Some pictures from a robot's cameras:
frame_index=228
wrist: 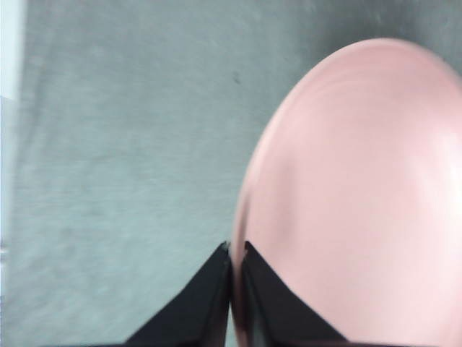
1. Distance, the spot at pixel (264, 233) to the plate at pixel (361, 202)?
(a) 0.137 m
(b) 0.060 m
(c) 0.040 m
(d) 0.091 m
b
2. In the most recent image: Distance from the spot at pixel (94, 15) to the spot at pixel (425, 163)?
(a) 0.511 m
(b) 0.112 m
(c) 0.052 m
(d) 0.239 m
a
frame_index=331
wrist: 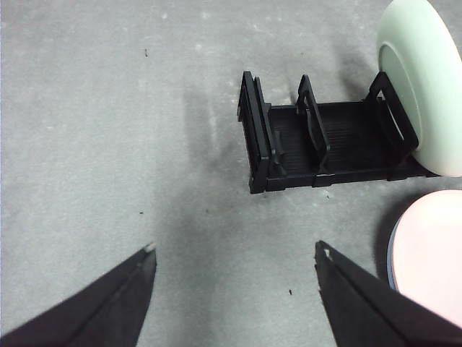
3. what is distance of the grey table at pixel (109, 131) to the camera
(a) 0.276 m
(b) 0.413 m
b
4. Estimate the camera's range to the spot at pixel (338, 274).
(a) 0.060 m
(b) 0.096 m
b
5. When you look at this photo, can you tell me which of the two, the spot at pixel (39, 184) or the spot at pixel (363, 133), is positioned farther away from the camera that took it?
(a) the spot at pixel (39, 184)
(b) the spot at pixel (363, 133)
b
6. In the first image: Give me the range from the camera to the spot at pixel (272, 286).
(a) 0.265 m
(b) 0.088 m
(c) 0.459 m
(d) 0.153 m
b
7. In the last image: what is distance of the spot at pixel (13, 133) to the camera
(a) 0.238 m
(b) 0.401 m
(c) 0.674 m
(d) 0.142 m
b
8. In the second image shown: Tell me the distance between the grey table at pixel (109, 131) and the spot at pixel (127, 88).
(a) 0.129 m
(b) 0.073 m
b
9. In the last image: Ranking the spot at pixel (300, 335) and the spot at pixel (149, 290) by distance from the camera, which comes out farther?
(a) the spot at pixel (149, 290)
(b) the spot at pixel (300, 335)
b
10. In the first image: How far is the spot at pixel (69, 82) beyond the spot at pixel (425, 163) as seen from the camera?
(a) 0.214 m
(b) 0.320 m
b
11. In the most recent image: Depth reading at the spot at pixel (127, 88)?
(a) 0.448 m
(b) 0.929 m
a
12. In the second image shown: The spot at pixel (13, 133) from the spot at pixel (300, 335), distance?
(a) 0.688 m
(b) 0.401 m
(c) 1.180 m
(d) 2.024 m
b
